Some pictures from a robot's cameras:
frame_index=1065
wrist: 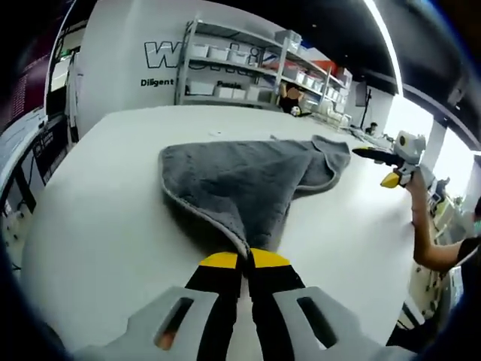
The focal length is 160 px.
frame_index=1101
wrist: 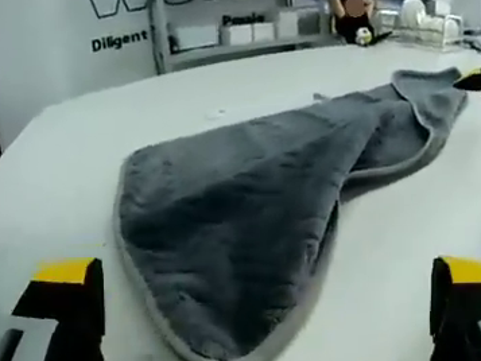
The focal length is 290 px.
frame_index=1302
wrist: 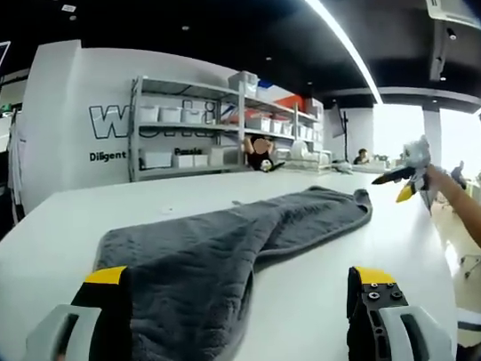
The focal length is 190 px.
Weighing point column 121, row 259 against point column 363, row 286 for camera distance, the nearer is point column 363, row 286.
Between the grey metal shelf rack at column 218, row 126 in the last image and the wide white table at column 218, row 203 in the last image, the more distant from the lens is the grey metal shelf rack.
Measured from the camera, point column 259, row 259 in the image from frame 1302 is 246 millimeters away.
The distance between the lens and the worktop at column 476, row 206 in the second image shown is 192 millimeters.
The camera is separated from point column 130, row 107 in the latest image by 2169 millimeters.
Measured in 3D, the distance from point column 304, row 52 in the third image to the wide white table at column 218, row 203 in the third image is 3604 millimeters.
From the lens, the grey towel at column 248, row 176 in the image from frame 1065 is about 235 millimeters away.
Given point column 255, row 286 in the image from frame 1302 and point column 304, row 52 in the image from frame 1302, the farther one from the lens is point column 304, row 52 in the image from frame 1302.
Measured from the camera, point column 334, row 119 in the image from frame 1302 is 2126 millimeters away.
